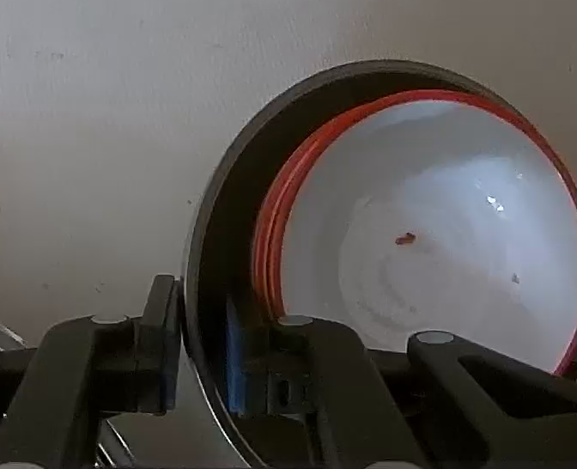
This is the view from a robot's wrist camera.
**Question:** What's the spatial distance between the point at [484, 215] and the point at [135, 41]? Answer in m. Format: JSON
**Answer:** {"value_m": 0.125}

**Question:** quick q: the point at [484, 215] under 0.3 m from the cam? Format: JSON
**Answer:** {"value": true}

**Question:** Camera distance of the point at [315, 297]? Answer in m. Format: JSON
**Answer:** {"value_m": 0.169}

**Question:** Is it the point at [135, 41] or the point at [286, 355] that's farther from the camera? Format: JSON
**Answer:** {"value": "point at [135, 41]"}

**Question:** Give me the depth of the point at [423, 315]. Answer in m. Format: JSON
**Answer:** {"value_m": 0.179}

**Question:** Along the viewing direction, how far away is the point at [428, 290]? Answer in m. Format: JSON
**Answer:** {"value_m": 0.179}

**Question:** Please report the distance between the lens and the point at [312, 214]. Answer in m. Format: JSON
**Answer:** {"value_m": 0.164}

